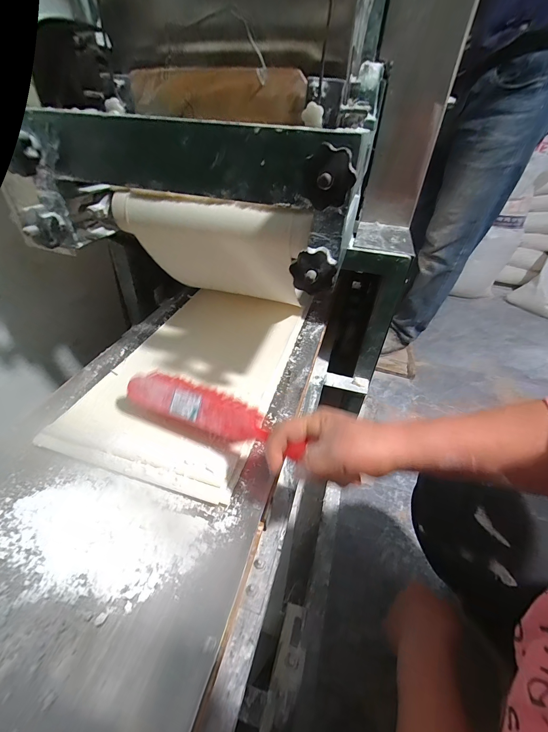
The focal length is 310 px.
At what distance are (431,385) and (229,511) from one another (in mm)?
1110

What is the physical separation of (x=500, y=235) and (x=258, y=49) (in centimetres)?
196.4

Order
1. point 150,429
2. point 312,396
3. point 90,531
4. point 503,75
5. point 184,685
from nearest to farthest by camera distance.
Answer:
point 184,685, point 90,531, point 150,429, point 312,396, point 503,75

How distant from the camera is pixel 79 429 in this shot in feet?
1.283

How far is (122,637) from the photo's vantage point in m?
0.247

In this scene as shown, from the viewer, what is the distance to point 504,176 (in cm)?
82.3

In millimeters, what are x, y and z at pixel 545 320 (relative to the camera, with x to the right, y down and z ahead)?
(1627, -274, 1837)

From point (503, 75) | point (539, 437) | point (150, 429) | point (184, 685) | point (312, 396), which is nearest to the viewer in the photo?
point (184, 685)

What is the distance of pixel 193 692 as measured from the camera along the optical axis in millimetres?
225

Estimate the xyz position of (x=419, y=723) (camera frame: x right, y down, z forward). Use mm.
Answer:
(125, 306, 263)

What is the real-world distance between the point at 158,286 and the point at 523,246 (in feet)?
7.526

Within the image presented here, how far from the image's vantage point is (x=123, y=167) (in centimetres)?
35.0

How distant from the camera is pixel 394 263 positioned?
493 millimetres

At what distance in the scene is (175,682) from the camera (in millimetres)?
229

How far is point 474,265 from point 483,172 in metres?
1.256

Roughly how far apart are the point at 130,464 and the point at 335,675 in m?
0.548

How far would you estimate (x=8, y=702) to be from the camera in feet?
0.720

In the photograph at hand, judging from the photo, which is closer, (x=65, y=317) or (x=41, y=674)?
(x=41, y=674)

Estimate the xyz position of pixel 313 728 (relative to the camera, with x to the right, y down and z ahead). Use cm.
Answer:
(4.9, 44.5, 37.7)

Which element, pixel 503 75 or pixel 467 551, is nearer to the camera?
pixel 467 551

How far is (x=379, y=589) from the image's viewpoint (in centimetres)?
65.9

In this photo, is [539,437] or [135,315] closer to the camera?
[539,437]

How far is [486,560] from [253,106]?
2.055 feet
